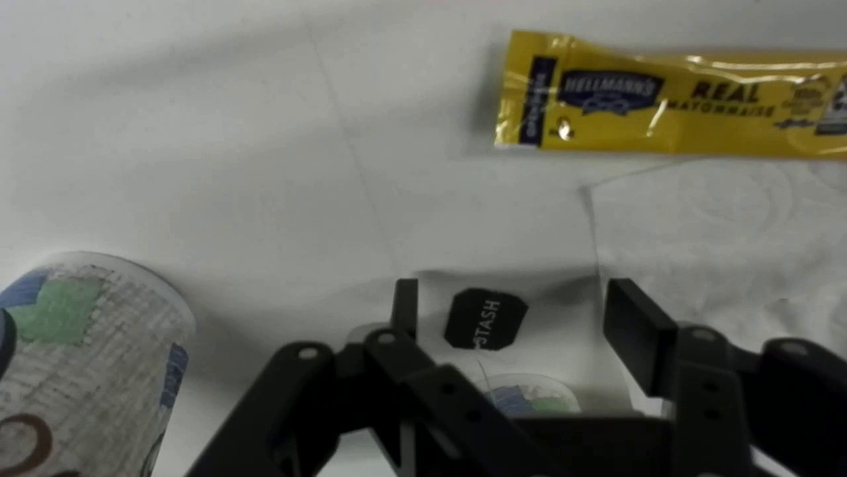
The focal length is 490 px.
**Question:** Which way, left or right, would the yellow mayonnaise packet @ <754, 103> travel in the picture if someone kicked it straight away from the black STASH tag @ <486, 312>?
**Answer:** right

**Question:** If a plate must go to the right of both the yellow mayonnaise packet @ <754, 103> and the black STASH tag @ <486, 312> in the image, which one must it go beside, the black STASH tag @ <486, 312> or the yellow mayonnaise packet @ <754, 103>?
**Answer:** the yellow mayonnaise packet

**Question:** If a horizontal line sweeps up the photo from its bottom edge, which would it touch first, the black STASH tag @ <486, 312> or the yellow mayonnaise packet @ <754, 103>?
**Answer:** the black STASH tag

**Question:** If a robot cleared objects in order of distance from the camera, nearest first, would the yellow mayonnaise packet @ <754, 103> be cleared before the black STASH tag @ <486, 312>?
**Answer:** yes

